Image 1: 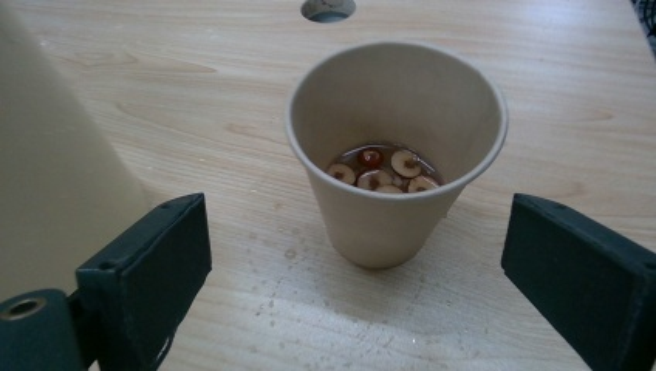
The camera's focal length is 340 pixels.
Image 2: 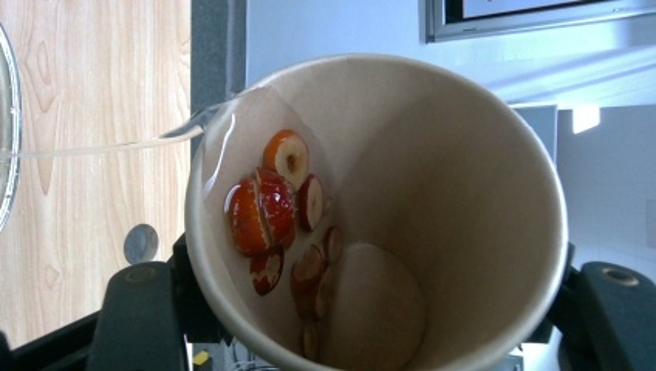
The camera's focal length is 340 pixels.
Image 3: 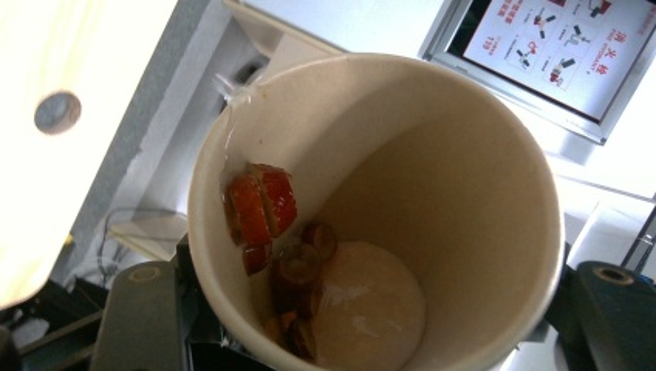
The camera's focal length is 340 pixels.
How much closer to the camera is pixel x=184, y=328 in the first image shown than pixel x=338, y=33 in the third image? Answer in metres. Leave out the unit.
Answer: 1.272
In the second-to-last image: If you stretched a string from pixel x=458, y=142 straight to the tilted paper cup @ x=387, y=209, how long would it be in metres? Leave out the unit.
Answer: 0.058
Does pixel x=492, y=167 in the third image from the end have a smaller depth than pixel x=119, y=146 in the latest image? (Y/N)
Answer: Y
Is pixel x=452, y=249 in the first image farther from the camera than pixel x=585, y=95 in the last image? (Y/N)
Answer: N
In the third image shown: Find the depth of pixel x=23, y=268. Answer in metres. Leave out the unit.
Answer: 0.399
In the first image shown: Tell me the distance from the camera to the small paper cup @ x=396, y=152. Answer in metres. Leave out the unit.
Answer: 0.169
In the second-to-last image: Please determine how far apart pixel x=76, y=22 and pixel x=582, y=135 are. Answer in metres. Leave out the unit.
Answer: 1.930
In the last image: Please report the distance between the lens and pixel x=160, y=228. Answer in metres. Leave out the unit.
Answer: 1.698
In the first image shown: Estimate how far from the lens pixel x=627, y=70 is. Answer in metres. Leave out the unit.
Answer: 0.235
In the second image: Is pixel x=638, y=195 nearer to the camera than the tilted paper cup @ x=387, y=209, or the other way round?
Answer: tilted paper cup @ x=387, y=209
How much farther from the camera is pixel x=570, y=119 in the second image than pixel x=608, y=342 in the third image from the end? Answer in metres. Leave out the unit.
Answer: 1.536
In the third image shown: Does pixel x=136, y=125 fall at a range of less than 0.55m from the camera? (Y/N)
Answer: N
